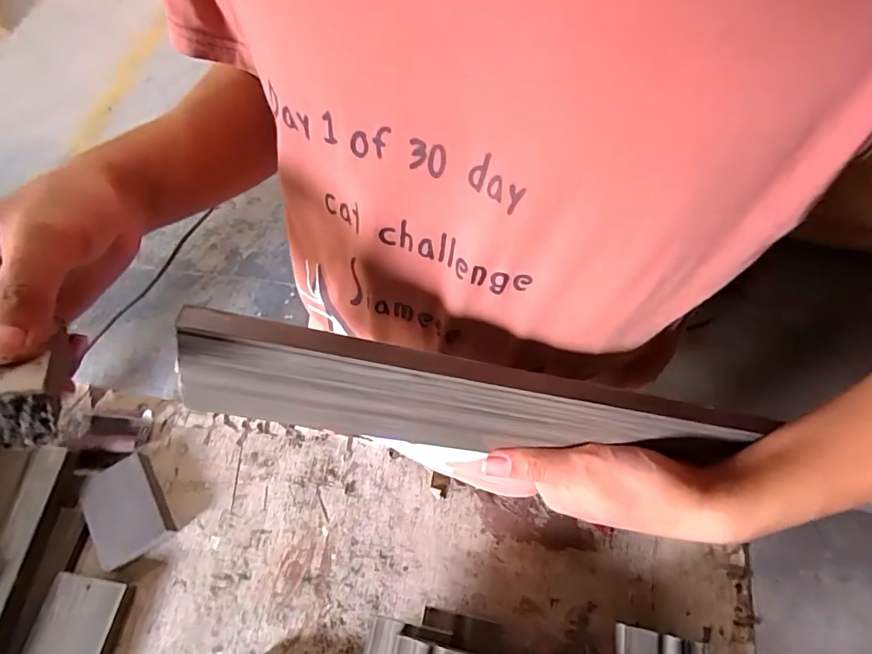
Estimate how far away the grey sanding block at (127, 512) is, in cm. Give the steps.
Opposite edges: (104, 469), (141, 556)
Real size ≈ 10.3 cm
Size in the image = √((141 − 104)² + (556 − 469)²) = 95 px
Focal length ≈ 490 px
Depth = focal length × real size ÷ size in the image = 490 × 10.3 ÷ 95 = 53.1 cm
